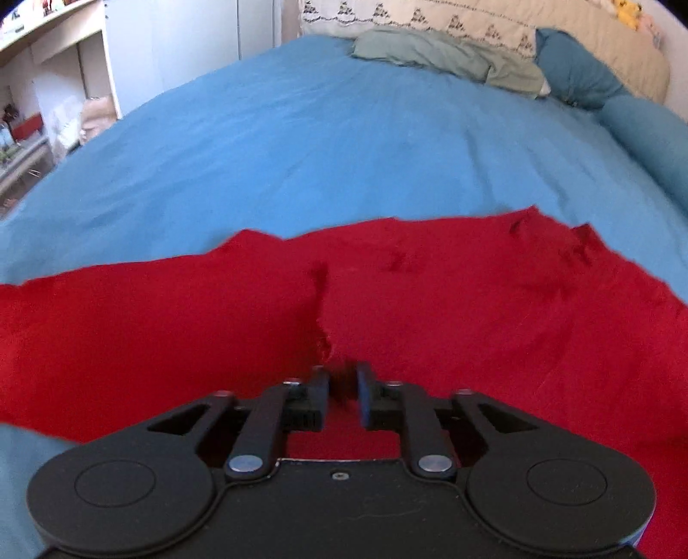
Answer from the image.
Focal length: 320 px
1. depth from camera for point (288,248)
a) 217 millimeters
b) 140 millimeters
a
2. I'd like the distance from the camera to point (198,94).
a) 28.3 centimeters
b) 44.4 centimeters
b
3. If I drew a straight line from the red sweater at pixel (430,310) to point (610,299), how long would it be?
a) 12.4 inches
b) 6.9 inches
b
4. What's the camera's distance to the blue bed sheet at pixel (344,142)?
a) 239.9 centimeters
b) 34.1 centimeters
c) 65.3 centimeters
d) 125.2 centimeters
b
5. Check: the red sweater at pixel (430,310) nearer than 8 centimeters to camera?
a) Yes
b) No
b
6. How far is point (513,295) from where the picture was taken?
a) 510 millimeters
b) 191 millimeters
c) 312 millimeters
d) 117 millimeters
b
